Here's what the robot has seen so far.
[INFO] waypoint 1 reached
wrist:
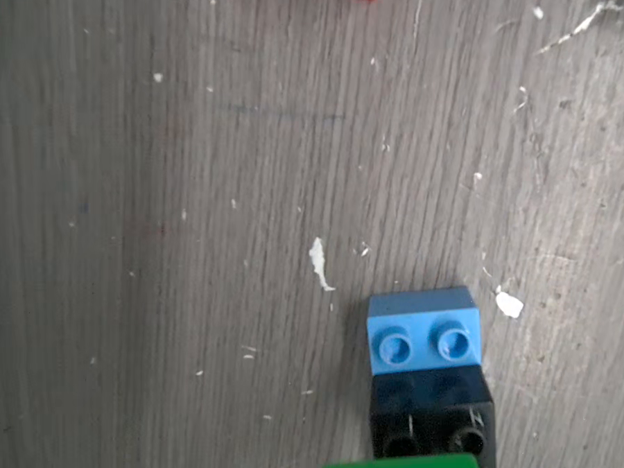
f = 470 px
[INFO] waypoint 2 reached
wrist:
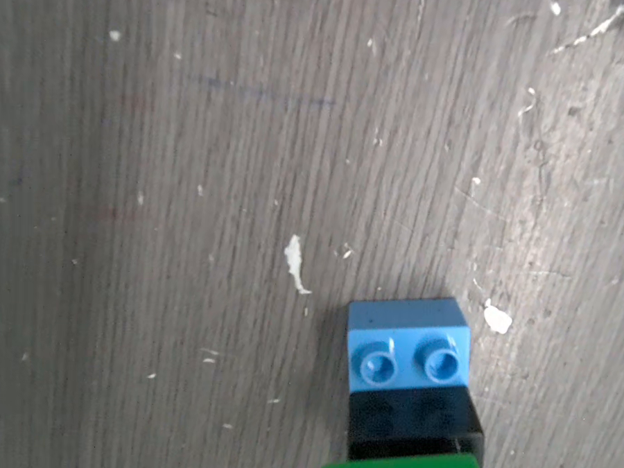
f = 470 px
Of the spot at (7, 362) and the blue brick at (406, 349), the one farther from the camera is the spot at (7, 362).
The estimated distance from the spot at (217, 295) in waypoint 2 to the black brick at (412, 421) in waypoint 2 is 6.4 centimeters.
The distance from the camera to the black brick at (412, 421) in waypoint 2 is 10.3 centimeters.
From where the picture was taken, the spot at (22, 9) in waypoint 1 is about 14.8 centimeters away.
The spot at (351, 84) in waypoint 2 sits 12.2 centimeters from the camera.
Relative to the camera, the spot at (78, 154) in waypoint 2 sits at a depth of 13.3 centimeters.
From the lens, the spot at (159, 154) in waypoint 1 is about 14.8 centimeters away.
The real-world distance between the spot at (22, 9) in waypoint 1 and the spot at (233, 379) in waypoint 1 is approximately 11.2 centimeters.
